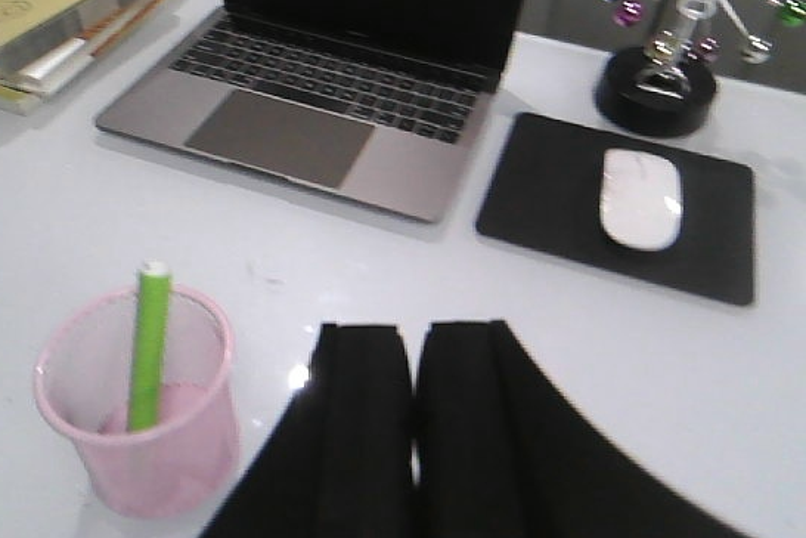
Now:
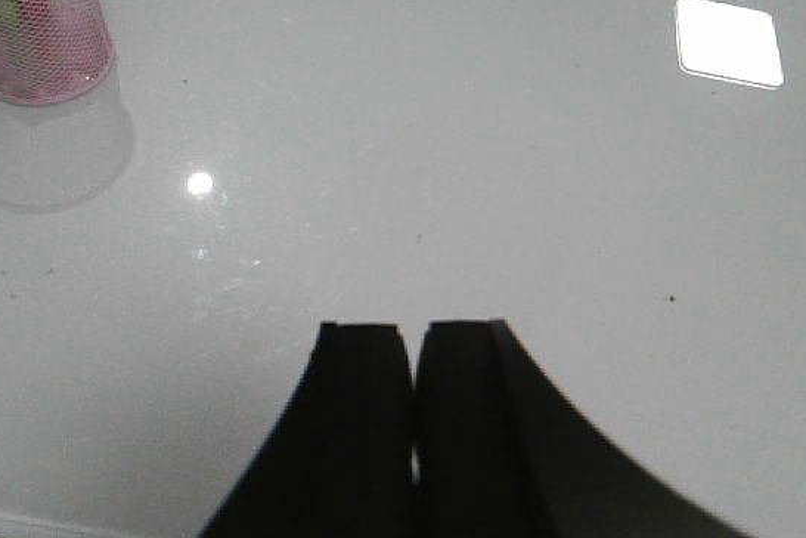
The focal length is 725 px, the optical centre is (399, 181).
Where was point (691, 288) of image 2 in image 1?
out of view
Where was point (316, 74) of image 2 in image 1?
hidden
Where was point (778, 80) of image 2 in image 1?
out of view
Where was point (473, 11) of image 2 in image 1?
[662, 430]
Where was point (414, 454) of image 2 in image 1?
on the gripper
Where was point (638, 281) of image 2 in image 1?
out of view
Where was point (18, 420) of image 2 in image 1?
out of view
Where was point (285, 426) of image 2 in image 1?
on the gripper
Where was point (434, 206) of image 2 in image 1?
out of view
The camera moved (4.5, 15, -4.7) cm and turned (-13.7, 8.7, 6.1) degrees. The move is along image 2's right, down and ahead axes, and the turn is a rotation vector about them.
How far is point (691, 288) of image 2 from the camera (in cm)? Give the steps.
In image 1: out of view, so can't triangulate
Depth by eye ≈ 42.7 cm
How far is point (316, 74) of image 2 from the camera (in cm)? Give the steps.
In image 1: hidden, so can't triangulate
Depth by eye ≈ 48.5 cm
